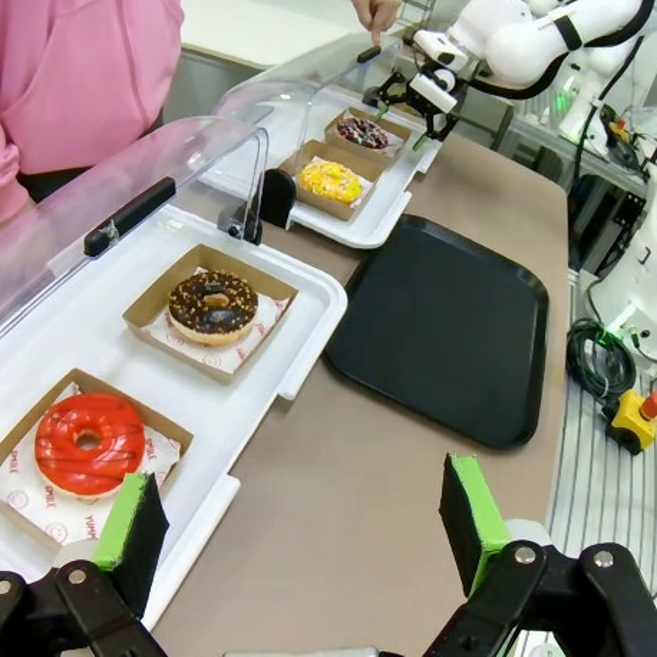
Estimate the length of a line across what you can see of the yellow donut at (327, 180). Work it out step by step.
Physical size ≈ 9.3 cm
Edges: (302, 170), (362, 190)
Apparent size = √((362 - 302)² + (190 - 170)²) = 63 px
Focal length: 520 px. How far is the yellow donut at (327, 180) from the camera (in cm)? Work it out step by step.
Depth = focal length · physical size / apparent size = 520 · 9.3 / 63 = 76.8 cm
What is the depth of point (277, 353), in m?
0.540
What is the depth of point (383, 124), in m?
0.940
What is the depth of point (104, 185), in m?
0.369
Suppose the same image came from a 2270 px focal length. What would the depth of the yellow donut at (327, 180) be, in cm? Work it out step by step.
Depth = focal length · physical size / apparent size = 2270 · 9.3 / 63 = 335.1 cm
